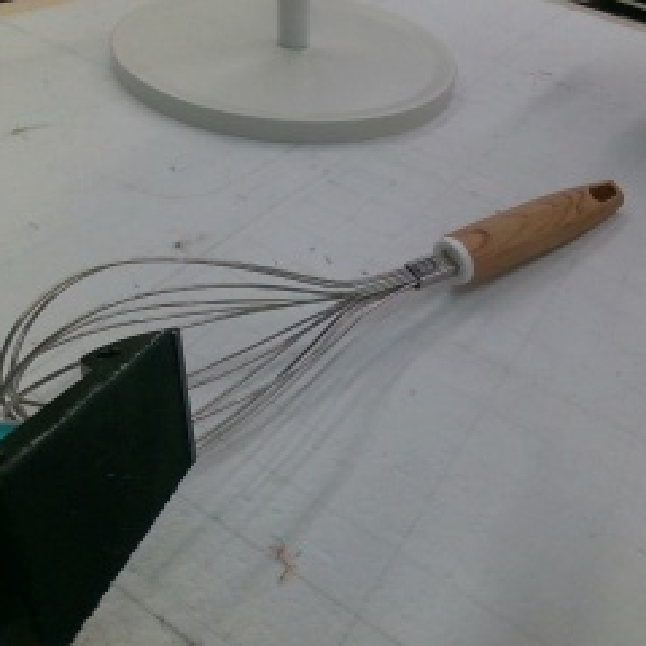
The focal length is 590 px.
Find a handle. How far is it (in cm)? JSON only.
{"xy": [512, 235], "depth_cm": 23.6}
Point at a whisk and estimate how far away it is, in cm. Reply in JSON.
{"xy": [310, 308], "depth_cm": 21.8}
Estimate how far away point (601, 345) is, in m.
0.227
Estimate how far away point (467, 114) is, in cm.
35.9
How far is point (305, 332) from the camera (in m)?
0.209
